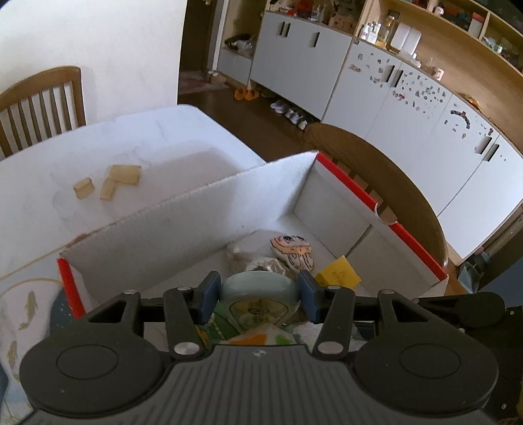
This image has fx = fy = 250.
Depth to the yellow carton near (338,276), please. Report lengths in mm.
Around 212 mm
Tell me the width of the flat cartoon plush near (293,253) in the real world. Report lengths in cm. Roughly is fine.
Around 4 cm
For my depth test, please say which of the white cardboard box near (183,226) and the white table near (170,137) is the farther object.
The white table
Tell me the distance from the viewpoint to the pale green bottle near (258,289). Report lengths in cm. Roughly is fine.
Around 13 cm
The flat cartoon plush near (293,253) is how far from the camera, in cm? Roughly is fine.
Around 27 cm
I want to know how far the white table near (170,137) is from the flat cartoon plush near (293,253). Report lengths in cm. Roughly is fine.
Around 31 cm
